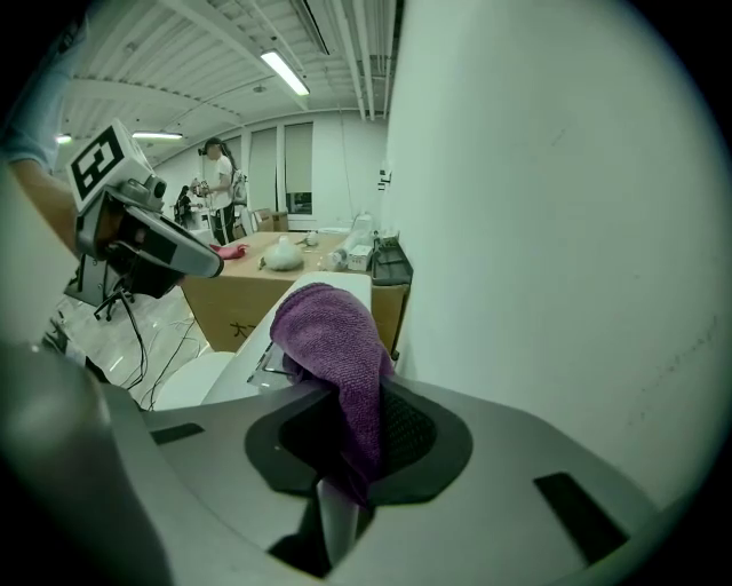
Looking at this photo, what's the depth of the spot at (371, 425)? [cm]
~8.1 centimeters.
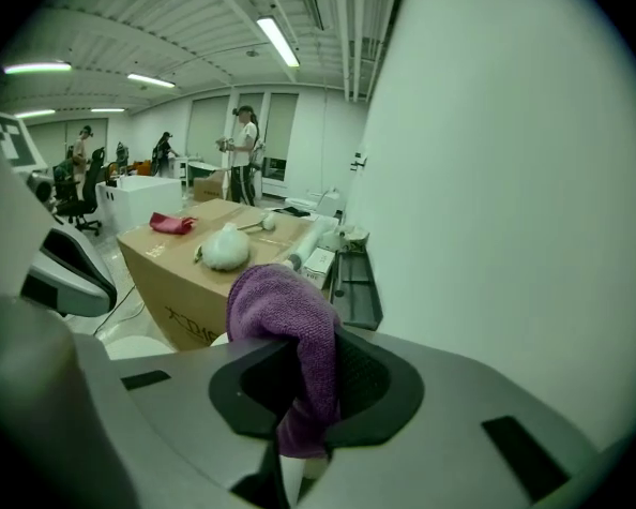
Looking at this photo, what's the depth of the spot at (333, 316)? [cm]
~9.9 centimeters.
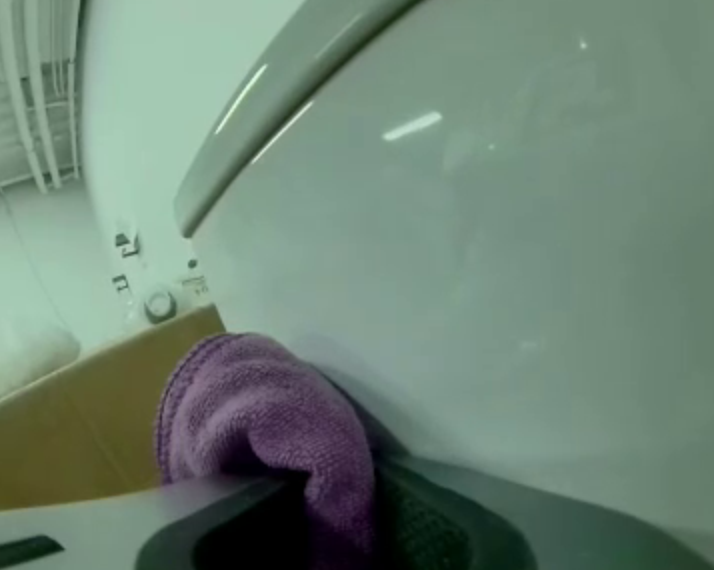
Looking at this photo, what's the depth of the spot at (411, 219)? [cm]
~7.0 centimeters.
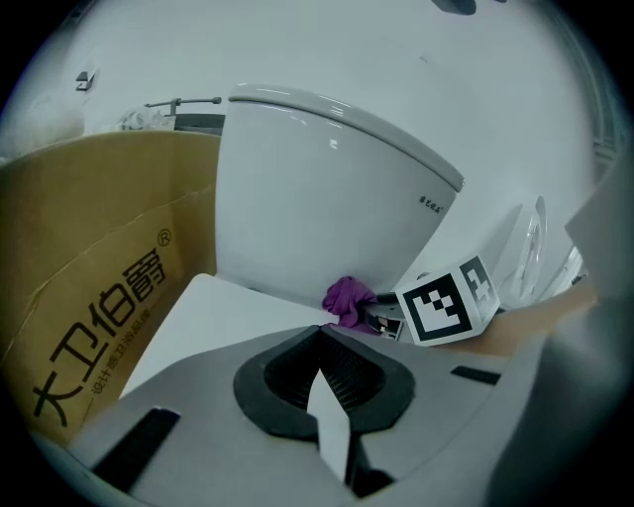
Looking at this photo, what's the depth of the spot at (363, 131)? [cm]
~14.2 centimeters.
